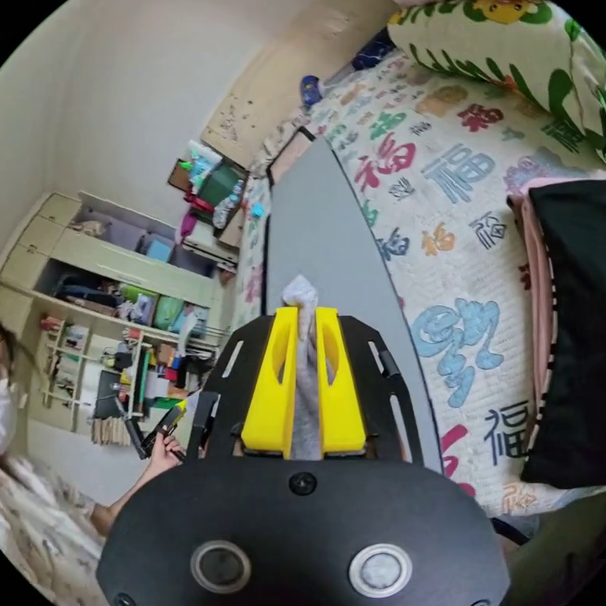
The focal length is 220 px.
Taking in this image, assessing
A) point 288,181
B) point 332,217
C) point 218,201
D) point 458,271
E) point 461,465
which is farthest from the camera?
point 218,201

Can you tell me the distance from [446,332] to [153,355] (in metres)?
2.698

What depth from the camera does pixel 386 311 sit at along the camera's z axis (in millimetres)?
417

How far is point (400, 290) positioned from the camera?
0.422 meters

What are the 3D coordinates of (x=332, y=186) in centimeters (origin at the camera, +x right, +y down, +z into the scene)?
(10.5, -41.5, 73.4)

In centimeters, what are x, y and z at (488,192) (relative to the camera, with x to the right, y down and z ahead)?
(35.7, -22.1, 31.2)

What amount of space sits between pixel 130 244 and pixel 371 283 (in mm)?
3230

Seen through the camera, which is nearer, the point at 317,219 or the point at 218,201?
the point at 317,219

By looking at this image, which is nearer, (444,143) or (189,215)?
(444,143)

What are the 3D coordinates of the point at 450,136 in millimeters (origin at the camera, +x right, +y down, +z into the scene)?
(372, -434, 401)

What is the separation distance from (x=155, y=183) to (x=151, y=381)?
7.202 ft

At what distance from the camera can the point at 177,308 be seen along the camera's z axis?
2404 millimetres

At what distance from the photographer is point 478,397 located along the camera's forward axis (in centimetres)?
25.5

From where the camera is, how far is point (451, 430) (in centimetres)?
26.5

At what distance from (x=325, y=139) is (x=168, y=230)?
242.3cm

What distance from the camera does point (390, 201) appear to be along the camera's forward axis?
1.665 ft

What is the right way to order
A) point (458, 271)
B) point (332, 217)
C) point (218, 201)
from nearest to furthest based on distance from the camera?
point (458, 271) < point (332, 217) < point (218, 201)

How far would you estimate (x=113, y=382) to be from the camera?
1.842 metres

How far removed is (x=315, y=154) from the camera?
95.4cm

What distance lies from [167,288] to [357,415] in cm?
286.8

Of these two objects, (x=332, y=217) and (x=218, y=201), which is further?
(x=218, y=201)

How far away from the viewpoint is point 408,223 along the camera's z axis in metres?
0.448

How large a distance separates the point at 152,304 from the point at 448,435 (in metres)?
2.764
